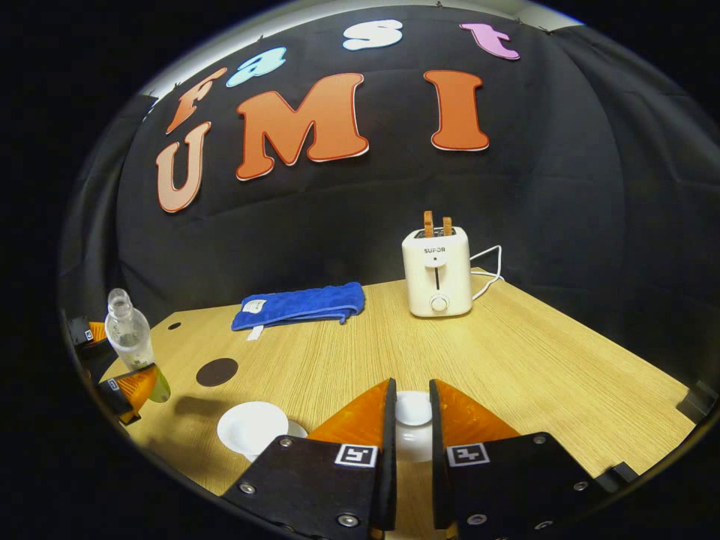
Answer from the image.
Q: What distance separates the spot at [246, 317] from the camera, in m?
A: 0.591 m.
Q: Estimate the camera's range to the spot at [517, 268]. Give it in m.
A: 0.645 m.
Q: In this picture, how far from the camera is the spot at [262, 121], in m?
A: 0.546 m.
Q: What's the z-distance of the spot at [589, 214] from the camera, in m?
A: 0.387 m.
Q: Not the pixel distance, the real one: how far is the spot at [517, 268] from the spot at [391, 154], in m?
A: 0.548 m.
